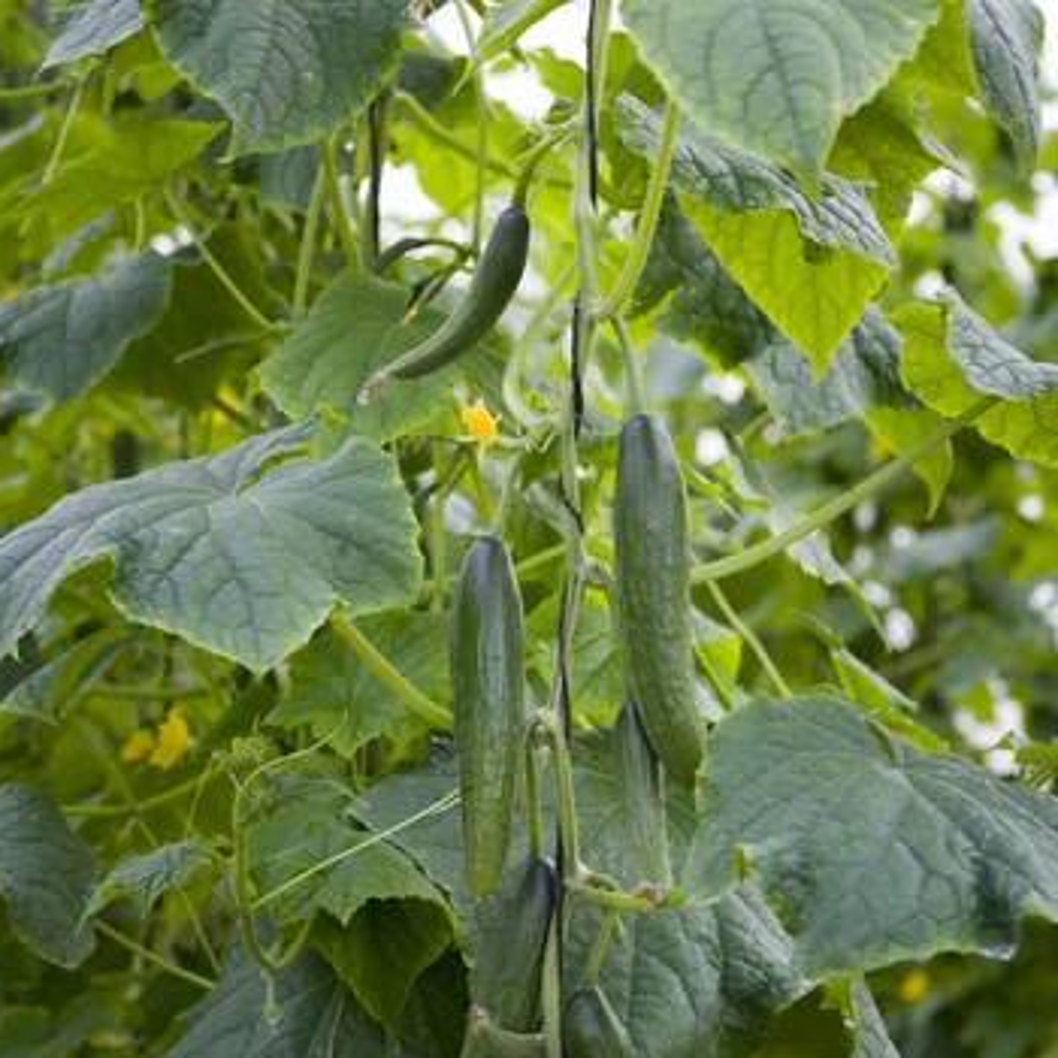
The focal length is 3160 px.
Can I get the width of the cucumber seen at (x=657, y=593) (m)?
0.03 metres
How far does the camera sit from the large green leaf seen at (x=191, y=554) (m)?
1.38 metres
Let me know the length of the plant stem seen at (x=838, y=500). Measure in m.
0.16 metres
